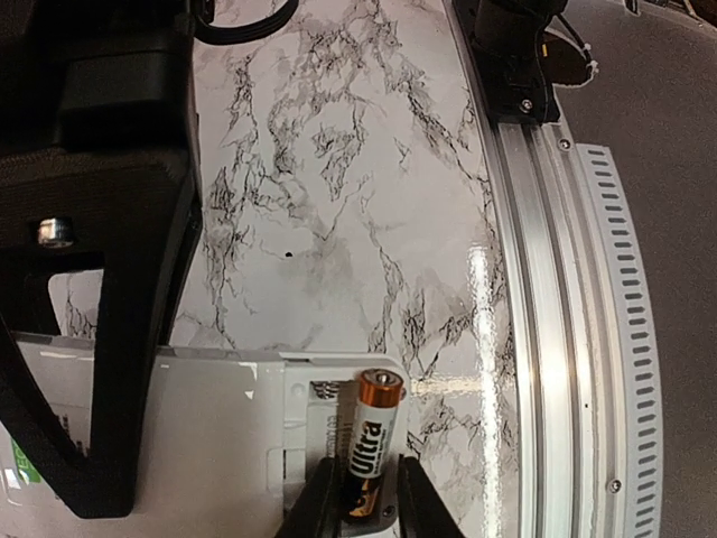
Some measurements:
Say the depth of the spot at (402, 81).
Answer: 30.9 centimeters.
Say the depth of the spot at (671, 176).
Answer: 27.4 centimeters.
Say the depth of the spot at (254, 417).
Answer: 7.9 centimeters.
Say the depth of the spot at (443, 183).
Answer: 27.7 centimeters.
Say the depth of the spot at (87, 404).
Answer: 6.3 centimeters.
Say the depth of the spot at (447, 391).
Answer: 23.4 centimeters.
